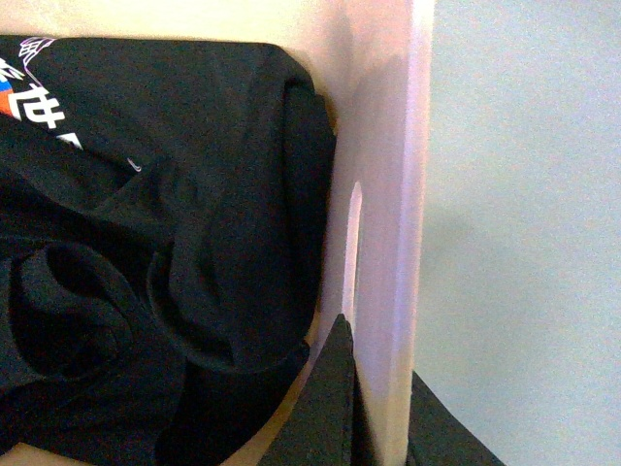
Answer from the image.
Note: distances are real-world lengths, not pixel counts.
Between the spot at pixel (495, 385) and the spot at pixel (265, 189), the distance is 227 mm.
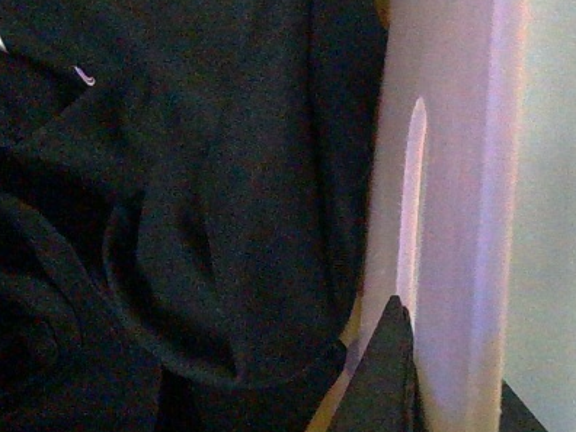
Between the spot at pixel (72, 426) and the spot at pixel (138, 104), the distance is 123 mm.
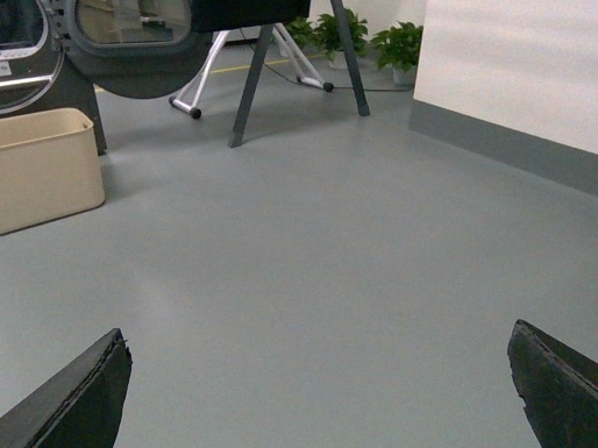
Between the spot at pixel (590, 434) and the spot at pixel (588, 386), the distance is 8 mm.
